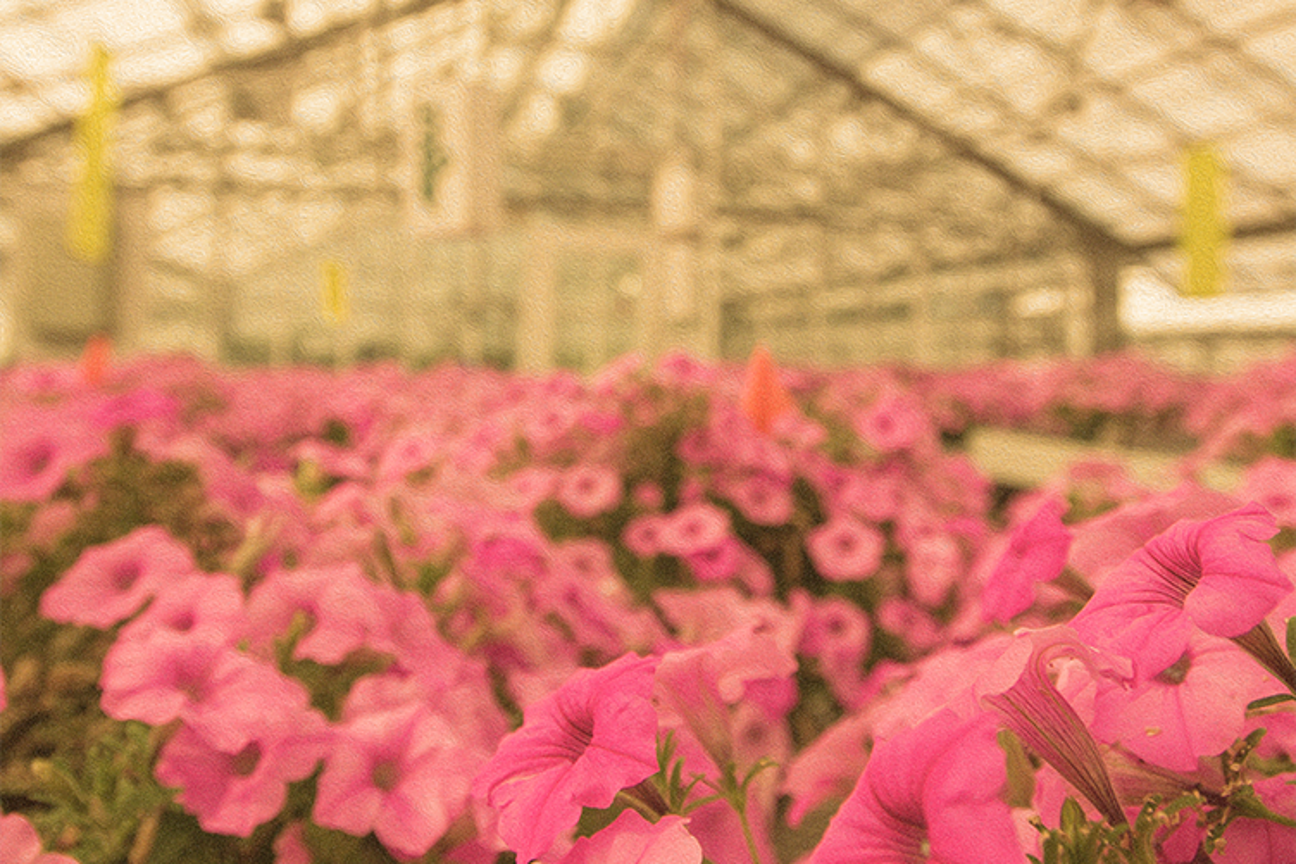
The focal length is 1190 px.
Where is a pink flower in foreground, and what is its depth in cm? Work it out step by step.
Location: (1186, 588)
Edges: (1086, 640), (1276, 532)
Size in the image = √((1276 - 1086)² + (640 - 532)²) = 219 px
True size ≈ 7.0 cm
Distance from the camera = focal length · true size / size in the image = 1190 · 7.0 / 219 = 38.0 cm
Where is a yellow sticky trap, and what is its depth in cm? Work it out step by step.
Location: (93, 168)
Edges: (88, 261), (102, 45)
Size in the image = √((102 - 88)² + (261 - 45)²) = 216 px
True size ≈ 23.0 cm
Distance from the camera = focal length · true size / size in the image = 1190 · 23.0 / 216 = 126.7 cm
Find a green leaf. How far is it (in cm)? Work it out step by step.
Location: (1017, 770)
Edges: (1007, 730), (1026, 806)
Size in the image = √((1026 - 1007)² + (806 - 730)²) = 78 px
True size ≈ 2.5 cm
Distance from the camera = focal length · true size / size in the image = 1190 · 2.5 / 78 = 38.1 cm
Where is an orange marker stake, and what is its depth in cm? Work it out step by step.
Location: (764, 392)
Edges: (759, 345), (767, 433)
Size in the image = √((767 - 759)² + (433 - 345)²) = 88 px
True size ≈ 6.5 cm
Distance from the camera = focal length · true size / size in the image = 1190 · 6.5 / 88 = 87.9 cm
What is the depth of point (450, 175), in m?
1.387
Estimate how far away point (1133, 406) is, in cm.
164.2
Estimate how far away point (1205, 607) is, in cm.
37.3
